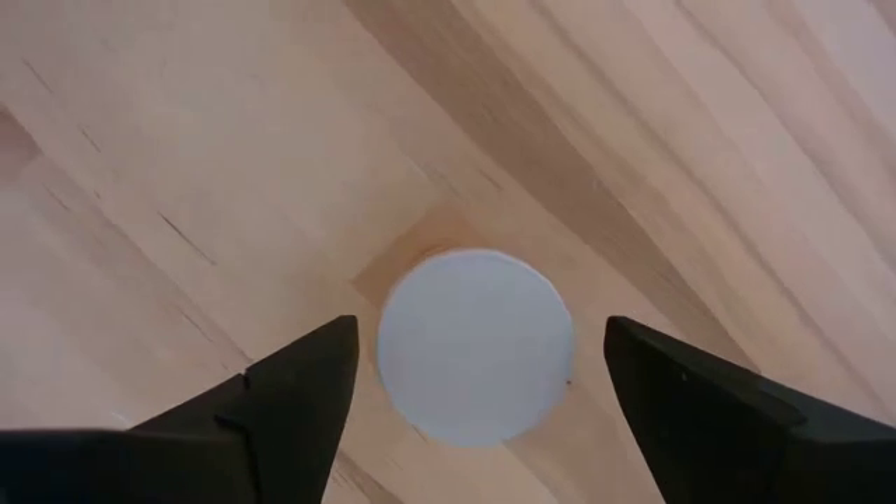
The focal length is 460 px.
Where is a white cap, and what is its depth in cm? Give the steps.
Pixel: (473, 347)
Endpoints: (377, 347), (573, 347)
Apparent span = 573 - 377 = 196 px
Real span ≈ 4.4 cm
Depth = focal length × real span / apparent span = 460 × 4.4 / 196 = 10.3 cm
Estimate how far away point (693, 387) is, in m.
0.075
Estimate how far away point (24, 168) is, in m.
0.155
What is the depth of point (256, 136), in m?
0.158
